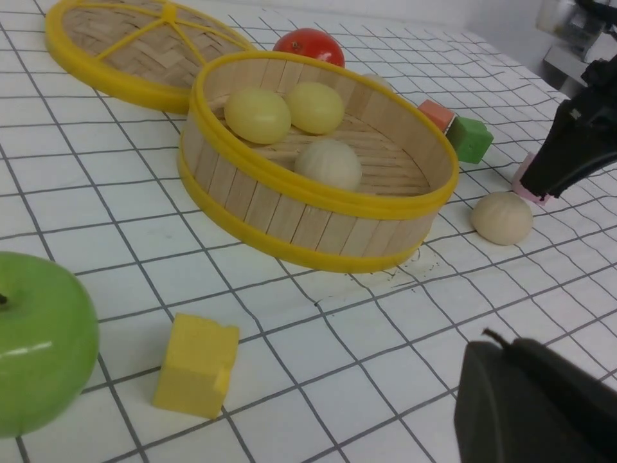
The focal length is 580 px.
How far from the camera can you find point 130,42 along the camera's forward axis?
530 millimetres

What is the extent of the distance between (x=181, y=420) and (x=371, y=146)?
1.045 feet

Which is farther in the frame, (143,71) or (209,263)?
(143,71)

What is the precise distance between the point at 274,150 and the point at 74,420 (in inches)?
10.48

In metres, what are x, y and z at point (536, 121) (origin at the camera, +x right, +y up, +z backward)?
(0.320, 0.154, -0.843)

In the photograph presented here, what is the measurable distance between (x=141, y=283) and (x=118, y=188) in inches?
3.72

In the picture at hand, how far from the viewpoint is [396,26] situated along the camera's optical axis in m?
0.98

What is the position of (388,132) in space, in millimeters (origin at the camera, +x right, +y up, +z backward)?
(75, 93, -552)

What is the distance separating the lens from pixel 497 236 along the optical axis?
20.54 inches

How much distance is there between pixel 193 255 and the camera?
386mm

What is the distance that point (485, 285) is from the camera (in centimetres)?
47.9

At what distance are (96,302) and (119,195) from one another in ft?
0.34

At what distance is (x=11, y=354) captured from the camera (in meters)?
0.22

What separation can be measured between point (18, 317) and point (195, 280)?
0.496ft

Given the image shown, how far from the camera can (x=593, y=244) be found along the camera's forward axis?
0.60m

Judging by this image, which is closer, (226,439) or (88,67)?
(226,439)

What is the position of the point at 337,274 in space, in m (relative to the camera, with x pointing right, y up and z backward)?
(0.021, -0.032, -0.424)

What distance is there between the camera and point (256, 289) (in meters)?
0.38

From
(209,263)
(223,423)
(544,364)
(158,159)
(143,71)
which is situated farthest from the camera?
(143,71)

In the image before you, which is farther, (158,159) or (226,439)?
(158,159)

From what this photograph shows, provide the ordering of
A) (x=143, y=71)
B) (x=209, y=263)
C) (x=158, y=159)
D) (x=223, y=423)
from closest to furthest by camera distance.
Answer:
(x=223, y=423), (x=209, y=263), (x=158, y=159), (x=143, y=71)

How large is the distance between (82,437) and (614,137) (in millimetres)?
412

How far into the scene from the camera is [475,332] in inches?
16.86
